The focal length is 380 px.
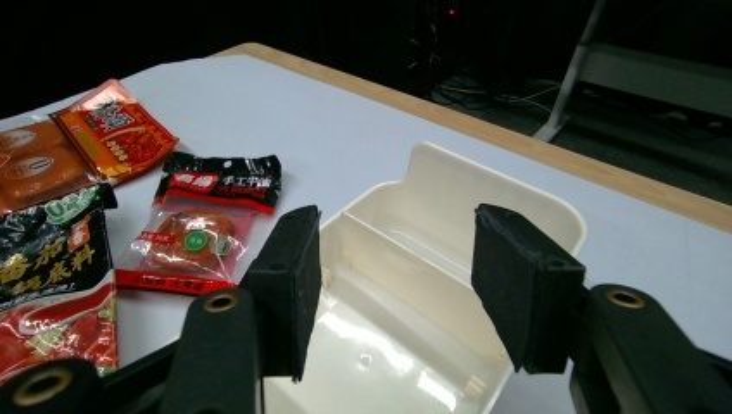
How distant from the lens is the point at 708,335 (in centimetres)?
25.6

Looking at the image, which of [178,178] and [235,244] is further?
[178,178]

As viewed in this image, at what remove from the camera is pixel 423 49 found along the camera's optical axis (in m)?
1.817

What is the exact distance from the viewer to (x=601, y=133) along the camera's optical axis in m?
1.663

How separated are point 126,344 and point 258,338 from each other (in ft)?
0.802

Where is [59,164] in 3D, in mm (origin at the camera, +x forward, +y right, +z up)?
(362, -297, 43)

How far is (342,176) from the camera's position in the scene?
0.381 meters

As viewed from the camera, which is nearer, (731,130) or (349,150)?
(349,150)

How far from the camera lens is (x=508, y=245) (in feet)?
0.265

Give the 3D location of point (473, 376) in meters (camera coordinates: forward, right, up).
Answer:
(0.224, 0.066, -0.101)

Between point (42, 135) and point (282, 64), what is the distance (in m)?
0.336

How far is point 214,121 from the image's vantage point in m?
0.456

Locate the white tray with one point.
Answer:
(534, 211)

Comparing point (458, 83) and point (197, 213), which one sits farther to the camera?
point (458, 83)

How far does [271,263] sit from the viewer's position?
0.241 feet

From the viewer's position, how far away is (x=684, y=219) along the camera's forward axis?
337 millimetres

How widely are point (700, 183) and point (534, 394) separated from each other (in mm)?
1677

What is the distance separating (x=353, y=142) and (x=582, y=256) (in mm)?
254
